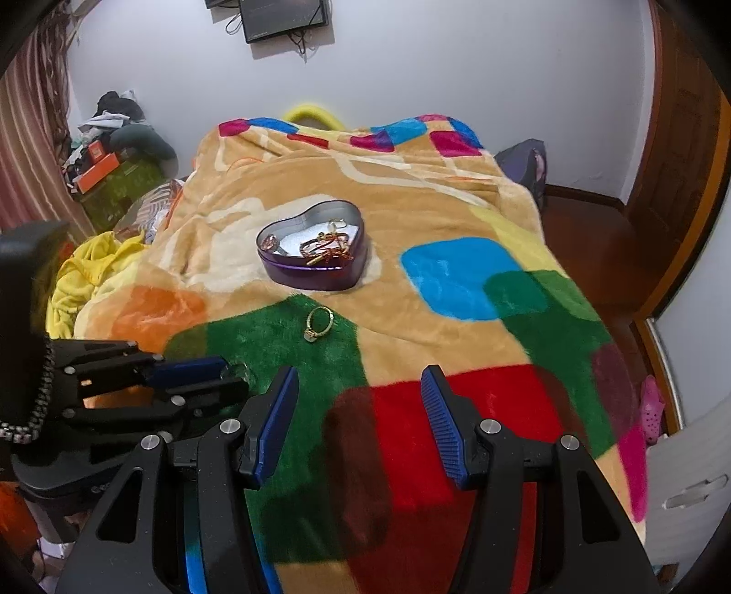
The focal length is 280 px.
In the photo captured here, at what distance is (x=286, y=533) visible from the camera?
103 millimetres

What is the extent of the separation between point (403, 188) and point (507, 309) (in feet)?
0.695

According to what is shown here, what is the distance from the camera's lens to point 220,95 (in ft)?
3.578

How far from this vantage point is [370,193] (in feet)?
1.064

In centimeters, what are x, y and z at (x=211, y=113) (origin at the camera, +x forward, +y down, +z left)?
(116.9, -106.4, 81.8)

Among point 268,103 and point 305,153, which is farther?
point 268,103

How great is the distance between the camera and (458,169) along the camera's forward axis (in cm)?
53.5

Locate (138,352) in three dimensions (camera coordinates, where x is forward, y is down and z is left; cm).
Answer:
(14.4, 3.3, 14.5)

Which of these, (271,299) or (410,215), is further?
(410,215)

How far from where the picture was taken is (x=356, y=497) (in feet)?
0.382

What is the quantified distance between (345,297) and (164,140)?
6.215ft

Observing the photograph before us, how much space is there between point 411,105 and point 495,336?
54.92 inches

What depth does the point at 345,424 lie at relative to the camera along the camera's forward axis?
0.146 m

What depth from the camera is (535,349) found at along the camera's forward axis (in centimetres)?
16.2

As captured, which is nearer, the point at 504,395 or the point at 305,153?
the point at 504,395

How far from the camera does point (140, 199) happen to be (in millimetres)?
947

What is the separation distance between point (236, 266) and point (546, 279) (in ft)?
0.991

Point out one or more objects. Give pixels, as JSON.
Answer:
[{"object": "dark screen", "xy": [286, 18]}]
